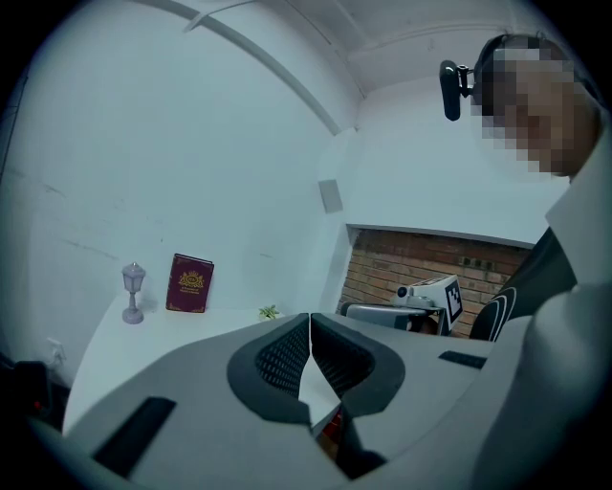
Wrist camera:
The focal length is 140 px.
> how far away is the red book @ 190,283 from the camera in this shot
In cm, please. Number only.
46.3
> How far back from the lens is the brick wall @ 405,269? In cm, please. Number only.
76.9
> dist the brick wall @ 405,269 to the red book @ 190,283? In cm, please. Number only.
109.4
